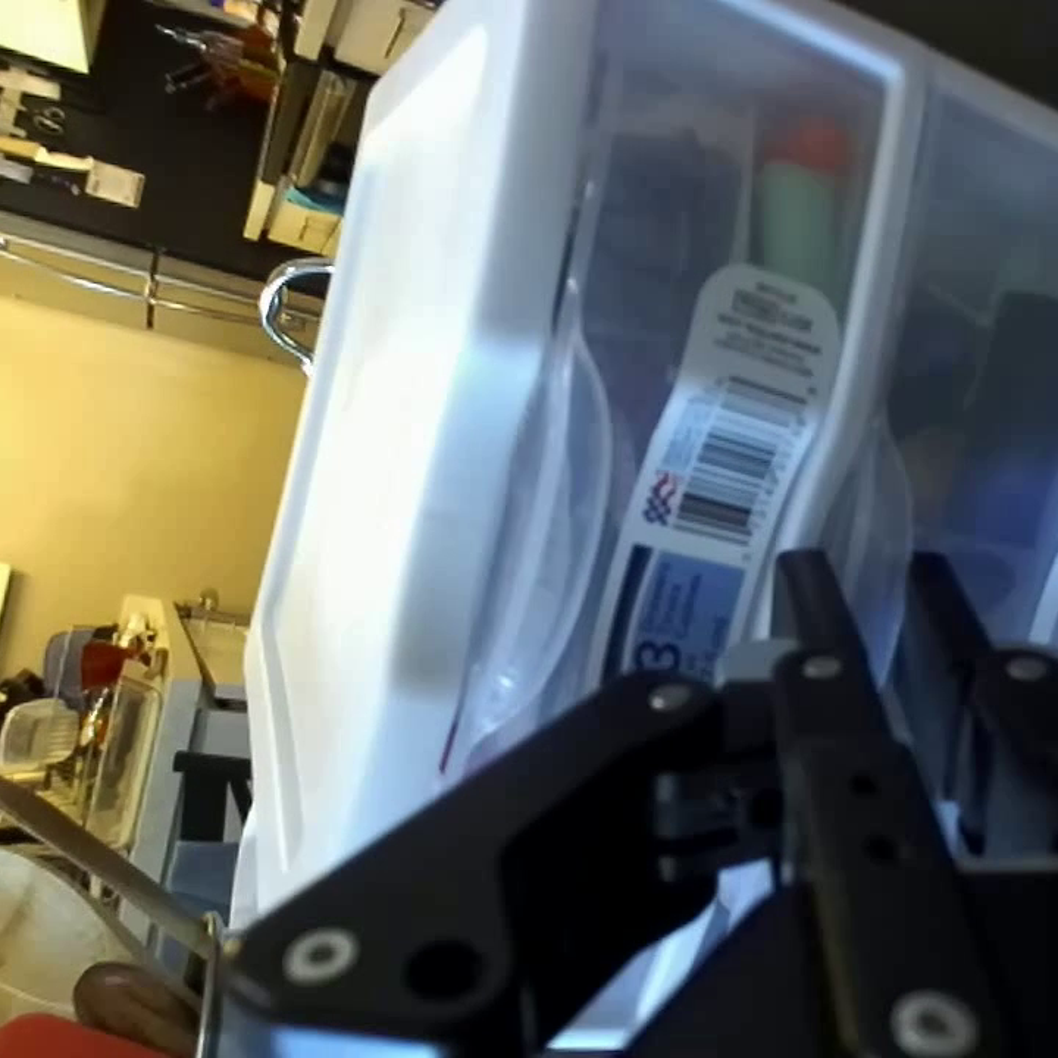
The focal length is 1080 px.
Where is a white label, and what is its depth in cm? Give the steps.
Pixel: (745, 409)
Endpoints: (643, 464), (779, 511)
Span in the image = sqrt((779 - 643)**2 + (511 - 464)**2) = 144 px
Actual span ~ 2.2 cm
Distance = focal length * actual span / span in the image = 1080 * 2.2 / 144 = 16.5 cm
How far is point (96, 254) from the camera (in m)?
3.116
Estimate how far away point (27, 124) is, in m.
3.044
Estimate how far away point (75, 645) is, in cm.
267.1
